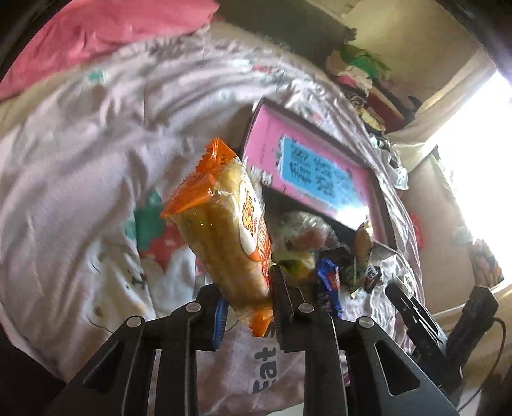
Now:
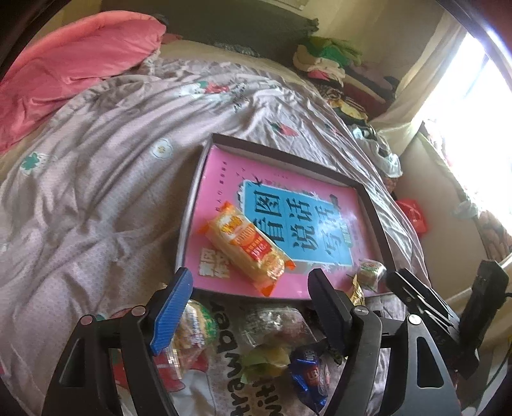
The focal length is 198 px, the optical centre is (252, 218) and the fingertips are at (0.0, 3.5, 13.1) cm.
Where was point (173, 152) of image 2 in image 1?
[231, 100]
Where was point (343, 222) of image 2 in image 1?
[355, 190]
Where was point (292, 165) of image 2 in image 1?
[320, 138]
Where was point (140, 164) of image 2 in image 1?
[206, 100]
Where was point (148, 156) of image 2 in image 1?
[214, 96]
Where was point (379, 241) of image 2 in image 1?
[383, 218]
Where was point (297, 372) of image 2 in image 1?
[323, 272]
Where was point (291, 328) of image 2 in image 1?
[320, 231]
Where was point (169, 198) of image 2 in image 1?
[228, 127]
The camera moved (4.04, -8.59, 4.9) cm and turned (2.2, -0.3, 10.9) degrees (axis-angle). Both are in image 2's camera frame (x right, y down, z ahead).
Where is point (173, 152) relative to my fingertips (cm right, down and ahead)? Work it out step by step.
In image 1: (231, 100)
Lens distortion: large, but it mostly cancels out here
Without the rotation = (231, 100) rotated by (-2.2, 0.3, -10.9) degrees = (212, 116)
Shift in x = 212 - 173 = 39 px
Pixels from centre = 212 - 252 = -40 px
Depth = (focal length * move right - pixels from centre * move ahead) / shift = (198 * 4.04 - (-40) * 4.9) / 39 = (799.92 - (-196)) / 39 = 995.92 / 39 = 25.5 cm
Right of the camera ≈ -11.2 cm
Down from the camera ≈ -9.5 cm
From the fingertips = (right, down, depth) - fingertips = (-11.2, -9.5, 25.5) - (0.0, 3.5, 13.1) = (-11.2, -13.0, 12.4) cm
Would closing now pinch that exact spot? no
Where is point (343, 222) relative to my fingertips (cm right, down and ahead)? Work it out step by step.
In image 1: (355, 190)
Lens distortion: too large to triangulate
Estimated depth ≈ 30.1 cm
Right of the camera ≈ 15.0 cm
Down from the camera ≈ 0.6 cm
From the fingertips = (right, down, depth) - fingertips = (15.0, 0.6, 30.1) - (0.0, 3.5, 13.1) = (15.0, -2.9, 17.0) cm
Would closing now pinch that exact spot? no
